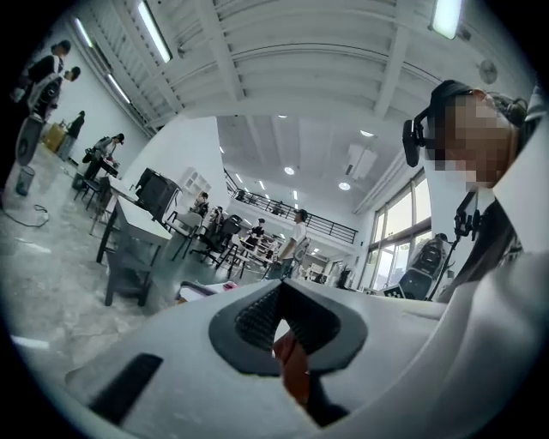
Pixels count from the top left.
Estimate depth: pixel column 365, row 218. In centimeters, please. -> 557.2 centimeters
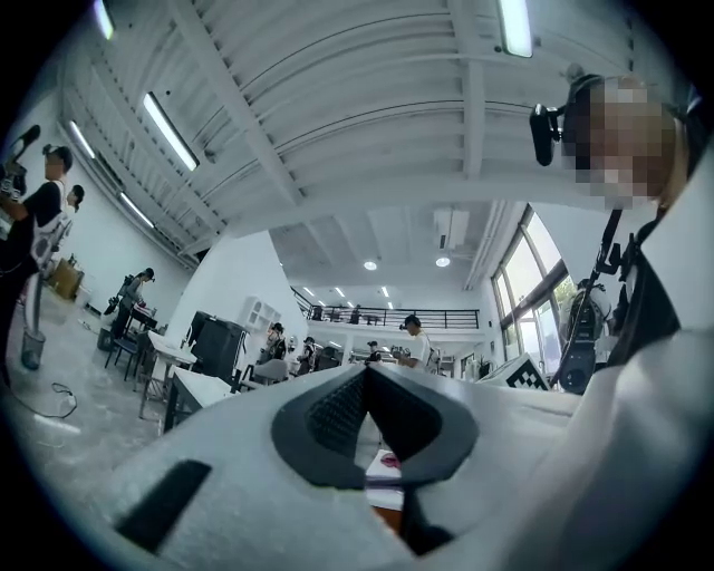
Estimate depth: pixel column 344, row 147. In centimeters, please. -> 139.3 centimeters
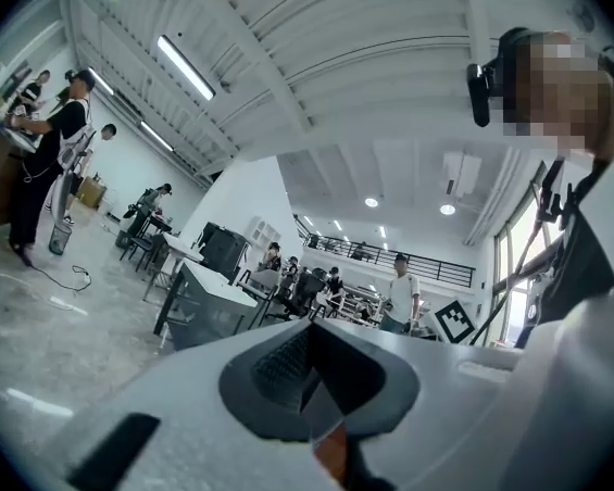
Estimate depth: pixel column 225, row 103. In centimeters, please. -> 189.1 centimeters
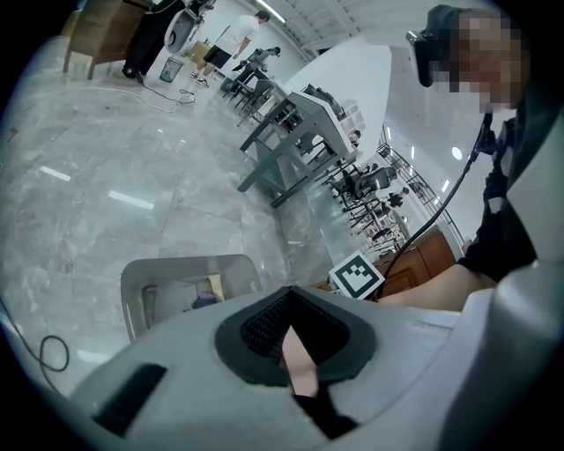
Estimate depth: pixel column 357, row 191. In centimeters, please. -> 210.1 centimeters
